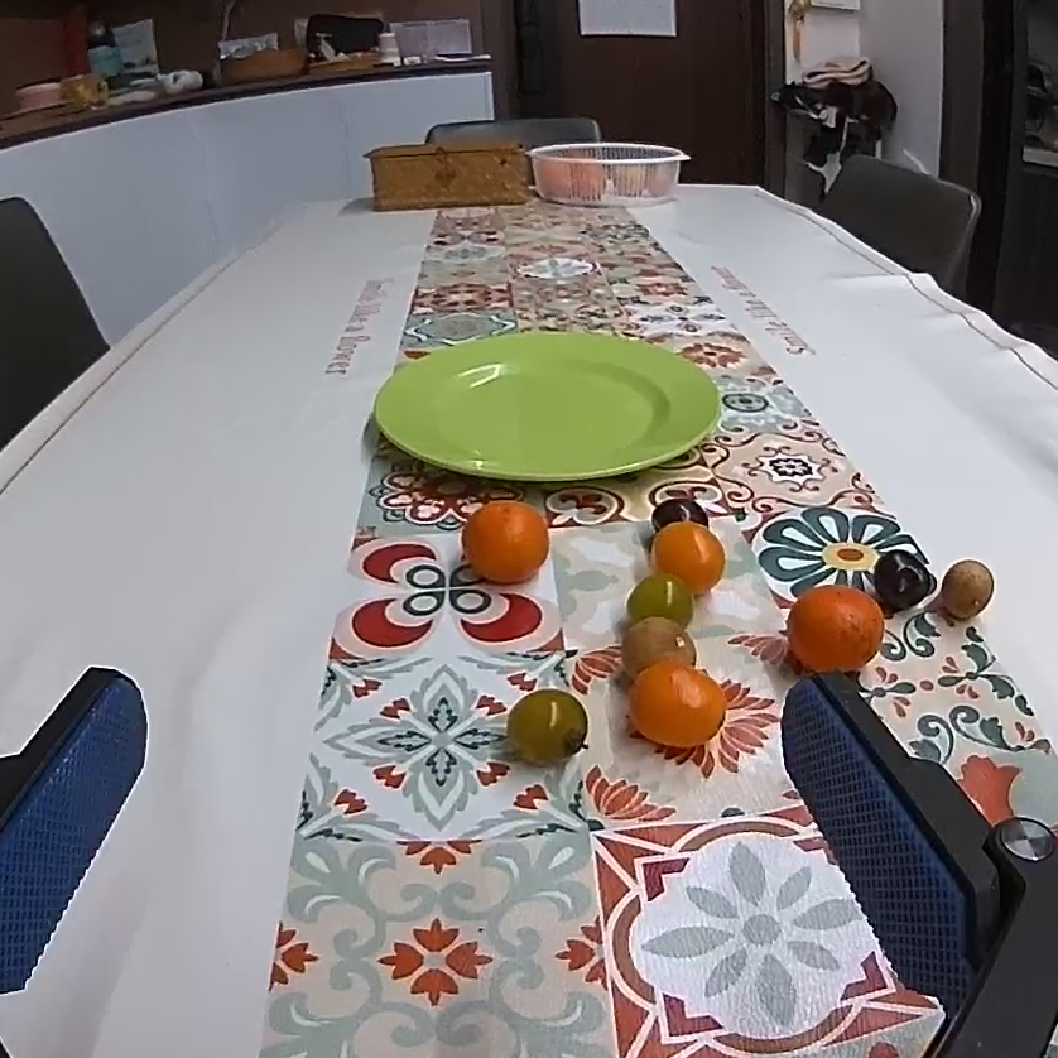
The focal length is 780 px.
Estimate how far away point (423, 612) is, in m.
0.336
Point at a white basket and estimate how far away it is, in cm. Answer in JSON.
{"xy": [581, 176], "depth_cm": 112.7}
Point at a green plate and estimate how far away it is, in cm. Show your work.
Position in the image: (510, 403)
Opposite edges: (375, 407), (719, 407)
Span in the image = 719 − 375 = 344 px
Physical span ≈ 21.1 cm
Depth = focal length × physical span ÷ span in the image = 780 × 21.1 ÷ 344 = 47.8 cm
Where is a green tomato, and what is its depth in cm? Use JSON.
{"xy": [658, 597], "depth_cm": 30.3}
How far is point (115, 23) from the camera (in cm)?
204.8
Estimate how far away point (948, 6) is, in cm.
148.7
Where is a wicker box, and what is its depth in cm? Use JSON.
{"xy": [482, 169], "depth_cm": 116.7}
